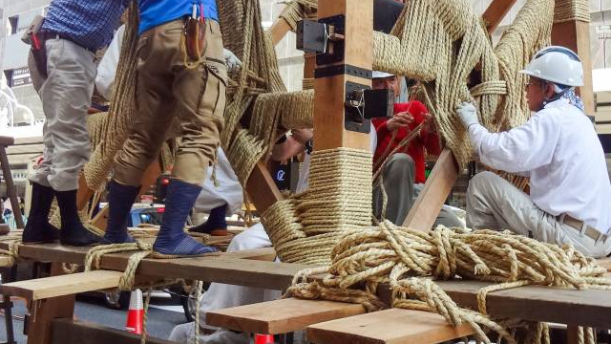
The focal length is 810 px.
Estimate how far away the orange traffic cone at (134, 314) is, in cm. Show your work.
Opposite edges: (137, 288), (133, 333)
Actual size ≈ 40.1 cm
Size in the image = √((137 − 133)² + (333 − 288)²) = 45 px
Depth = focal length × actual size / size in the image = 810 × 40.1 / 45 = 721.8 cm
